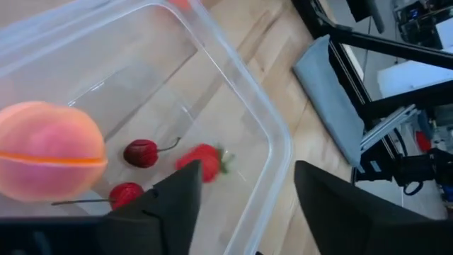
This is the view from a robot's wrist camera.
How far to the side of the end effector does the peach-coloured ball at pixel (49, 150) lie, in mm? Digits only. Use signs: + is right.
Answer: -93
